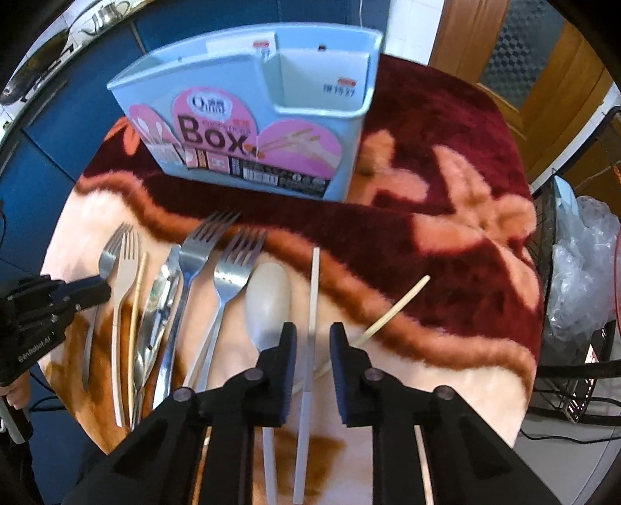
The camera sees the surface at 282,201 at a depth of 17.0 centimeters.
Relative to the camera, the surface at 311,102 sits at a depth of 14.2 centimeters.
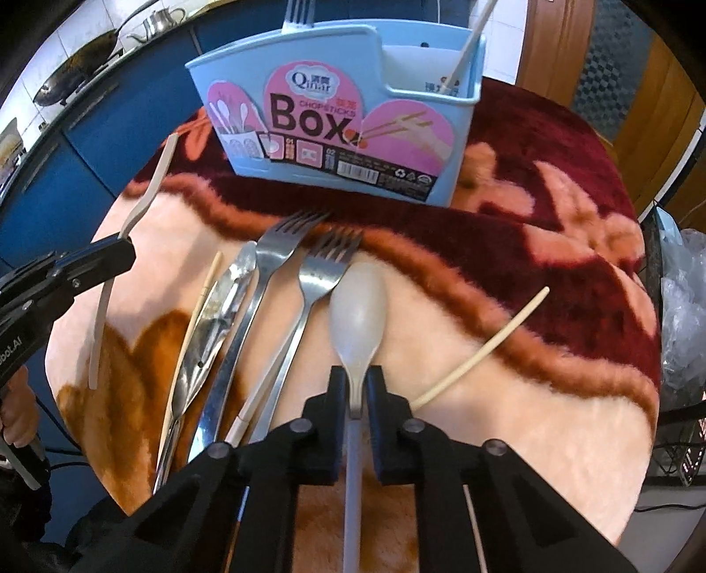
The camera sees the surface at 366,347 at a depth of 12.0 centimeters.
Relative to the camera, the surface at 272,209 sits at a depth of 17.2 centimeters.
